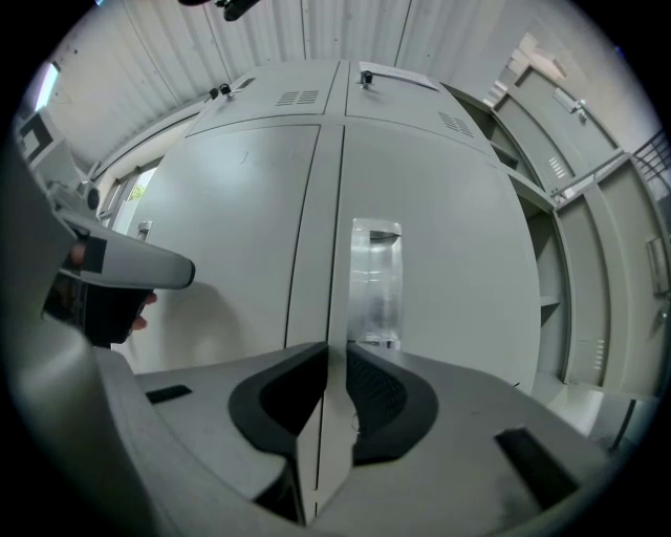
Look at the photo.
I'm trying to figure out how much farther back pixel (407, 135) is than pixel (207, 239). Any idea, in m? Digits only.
0.05
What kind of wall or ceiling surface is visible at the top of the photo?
It is a pale, ribbed panel surface with lines running along it.
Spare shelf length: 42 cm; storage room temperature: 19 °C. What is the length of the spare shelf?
42 cm
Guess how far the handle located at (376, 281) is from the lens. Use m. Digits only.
0.13
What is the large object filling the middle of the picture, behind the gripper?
It is a light grey cabinet with closed doors.
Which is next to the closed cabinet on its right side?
An open cabinet with shelves
